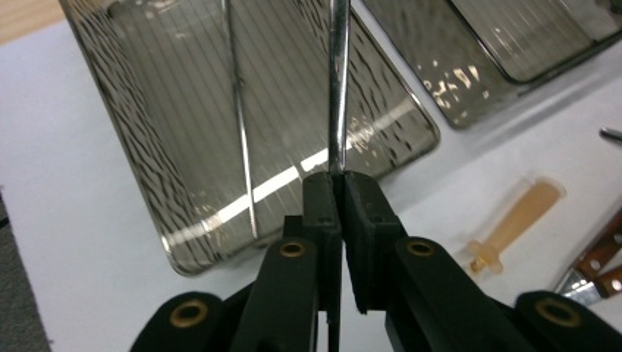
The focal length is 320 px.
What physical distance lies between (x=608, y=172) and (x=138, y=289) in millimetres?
360

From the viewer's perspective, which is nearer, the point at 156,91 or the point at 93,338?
the point at 93,338

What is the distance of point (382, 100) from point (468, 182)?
96 mm

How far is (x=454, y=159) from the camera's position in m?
0.246

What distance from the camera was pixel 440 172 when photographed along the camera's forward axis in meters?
0.244

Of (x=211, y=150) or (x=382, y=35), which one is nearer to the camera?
(x=211, y=150)

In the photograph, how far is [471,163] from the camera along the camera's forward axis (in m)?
0.245

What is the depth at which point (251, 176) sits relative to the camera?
0.243 metres

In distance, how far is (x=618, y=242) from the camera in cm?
22.0

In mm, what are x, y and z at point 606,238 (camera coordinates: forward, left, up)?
(223, -208, -44)

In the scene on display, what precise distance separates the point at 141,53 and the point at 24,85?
0.100 m

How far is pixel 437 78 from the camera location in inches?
9.24

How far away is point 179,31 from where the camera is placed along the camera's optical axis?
0.900 ft

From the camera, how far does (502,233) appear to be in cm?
21.9

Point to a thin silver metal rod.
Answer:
[338, 88]

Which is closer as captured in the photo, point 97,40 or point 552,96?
point 97,40

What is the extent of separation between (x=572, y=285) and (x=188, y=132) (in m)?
0.300

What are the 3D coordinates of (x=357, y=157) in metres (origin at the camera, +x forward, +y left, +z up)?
(0.245, -0.036, 0.014)
